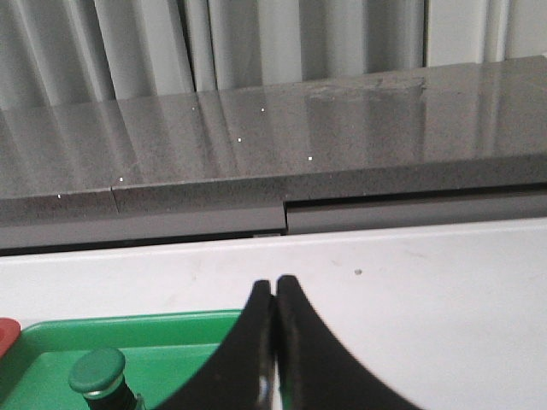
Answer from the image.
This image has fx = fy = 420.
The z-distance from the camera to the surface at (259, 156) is 61 centimetres.
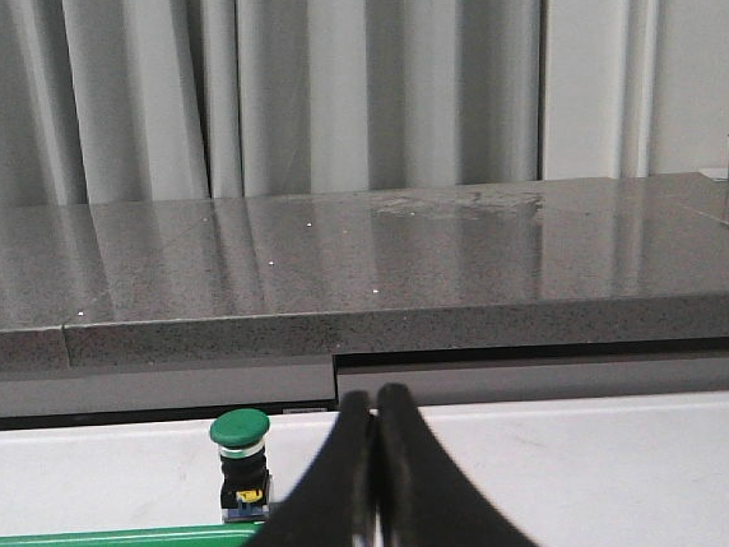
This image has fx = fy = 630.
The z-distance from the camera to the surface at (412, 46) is 108 centimetres.
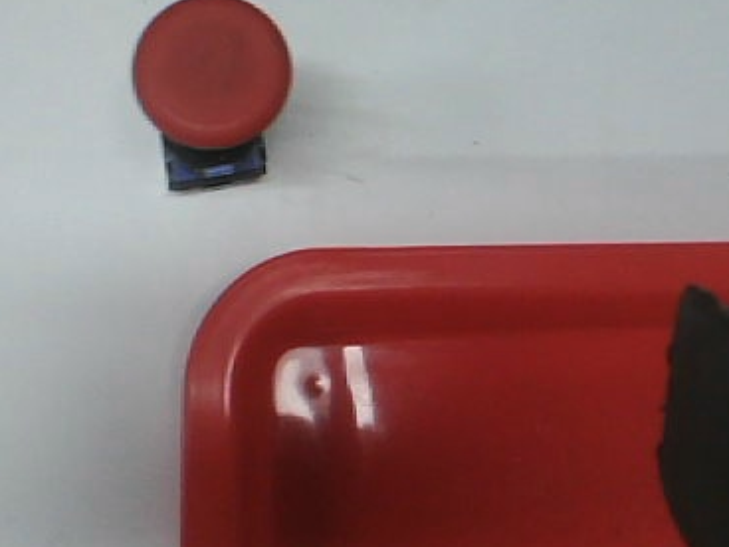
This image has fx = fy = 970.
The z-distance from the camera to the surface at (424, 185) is 31 centimetres.
